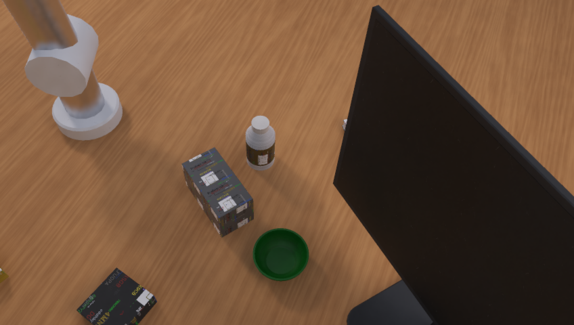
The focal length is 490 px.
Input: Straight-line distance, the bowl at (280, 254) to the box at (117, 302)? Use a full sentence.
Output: The vector from the bowl at (280, 254) to the box at (117, 302) has a length of 25.7 cm.
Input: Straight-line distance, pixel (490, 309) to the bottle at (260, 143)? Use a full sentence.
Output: The vector from pixel (490, 309) to the bottle at (260, 143) has a length of 44.5 cm.
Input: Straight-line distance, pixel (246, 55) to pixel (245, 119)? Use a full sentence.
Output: The vector from pixel (246, 55) to pixel (245, 119) has a length of 18.0 cm.
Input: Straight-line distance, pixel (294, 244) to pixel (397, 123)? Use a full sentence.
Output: The vector from pixel (294, 244) to pixel (397, 123) has a length of 33.0 cm.
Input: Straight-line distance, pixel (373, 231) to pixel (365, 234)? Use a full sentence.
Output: The vector from pixel (373, 231) to pixel (365, 234) has a length of 11.8 cm.
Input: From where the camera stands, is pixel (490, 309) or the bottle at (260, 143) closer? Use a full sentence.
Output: Of pixel (490, 309) and the bottle at (260, 143), the one in front from the camera's view is pixel (490, 309).
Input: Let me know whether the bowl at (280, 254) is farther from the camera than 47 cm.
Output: yes
